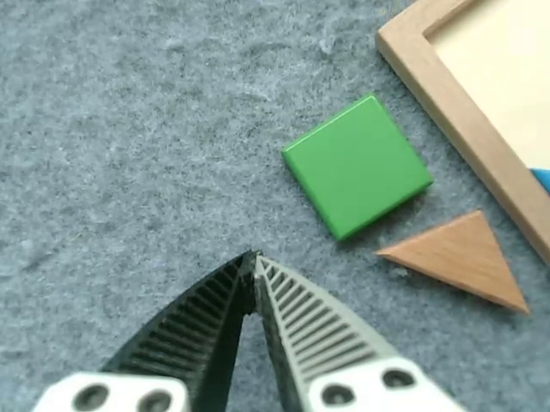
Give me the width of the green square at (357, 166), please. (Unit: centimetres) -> about 3.5 centimetres
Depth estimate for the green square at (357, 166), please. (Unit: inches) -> about 4.8 inches
